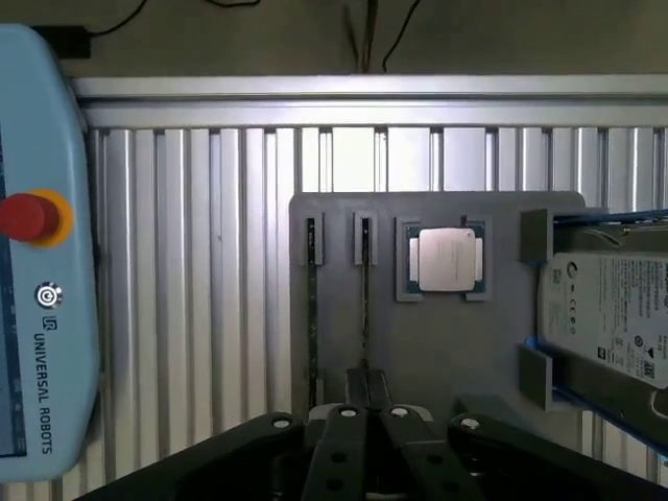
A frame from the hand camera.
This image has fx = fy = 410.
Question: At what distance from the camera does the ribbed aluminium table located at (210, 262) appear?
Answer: ~0.296 metres

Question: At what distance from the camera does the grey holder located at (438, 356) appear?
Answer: ~0.288 metres

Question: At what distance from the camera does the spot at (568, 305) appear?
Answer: ~0.244 metres

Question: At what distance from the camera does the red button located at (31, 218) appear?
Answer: ~0.238 metres

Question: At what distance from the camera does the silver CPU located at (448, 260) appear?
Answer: ~0.273 metres

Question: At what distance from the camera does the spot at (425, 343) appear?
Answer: ~0.288 metres

